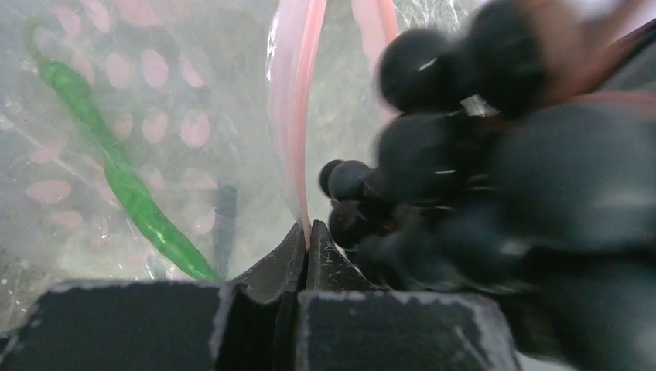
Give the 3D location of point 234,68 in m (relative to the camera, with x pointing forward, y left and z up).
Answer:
(0.376, 0.104, 0.135)

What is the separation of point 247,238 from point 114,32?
0.811 feet

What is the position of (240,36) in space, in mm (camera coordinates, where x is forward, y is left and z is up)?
(382, 99, 173)

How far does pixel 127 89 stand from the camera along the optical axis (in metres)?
0.328

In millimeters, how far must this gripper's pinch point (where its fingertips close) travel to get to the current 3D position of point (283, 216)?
247

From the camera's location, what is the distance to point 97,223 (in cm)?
31.1

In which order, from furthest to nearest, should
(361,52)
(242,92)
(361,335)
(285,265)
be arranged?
(361,52) → (242,92) → (285,265) → (361,335)

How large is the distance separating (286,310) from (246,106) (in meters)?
0.358

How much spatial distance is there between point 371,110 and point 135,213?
1.016 ft

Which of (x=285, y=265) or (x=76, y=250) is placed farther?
(x=76, y=250)

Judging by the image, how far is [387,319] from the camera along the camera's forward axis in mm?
32

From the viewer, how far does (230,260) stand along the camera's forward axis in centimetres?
36.1

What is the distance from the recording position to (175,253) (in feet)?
1.102

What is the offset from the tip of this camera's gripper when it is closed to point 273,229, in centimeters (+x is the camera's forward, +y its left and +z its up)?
(23.6, 5.6, -3.0)

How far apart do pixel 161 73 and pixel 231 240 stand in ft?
0.623

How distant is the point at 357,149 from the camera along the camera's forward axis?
442 mm

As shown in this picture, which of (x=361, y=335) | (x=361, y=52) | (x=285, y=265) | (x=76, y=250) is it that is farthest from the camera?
(x=361, y=52)

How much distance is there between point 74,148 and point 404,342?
369 mm

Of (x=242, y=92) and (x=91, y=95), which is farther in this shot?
(x=242, y=92)

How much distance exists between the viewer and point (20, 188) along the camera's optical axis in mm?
287

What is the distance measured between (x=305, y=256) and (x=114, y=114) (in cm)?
31.2

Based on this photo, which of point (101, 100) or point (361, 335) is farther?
point (101, 100)

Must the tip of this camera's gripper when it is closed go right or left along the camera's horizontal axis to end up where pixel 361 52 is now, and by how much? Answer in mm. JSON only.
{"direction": "right", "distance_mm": 53}

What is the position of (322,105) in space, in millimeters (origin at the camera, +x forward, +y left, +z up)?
(422, 6, 104)

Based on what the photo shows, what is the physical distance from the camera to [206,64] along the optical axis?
14.30 inches

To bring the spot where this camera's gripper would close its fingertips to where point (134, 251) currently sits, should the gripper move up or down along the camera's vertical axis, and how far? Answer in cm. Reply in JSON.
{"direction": "down", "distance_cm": 4.5}

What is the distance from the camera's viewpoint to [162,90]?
13.47 inches
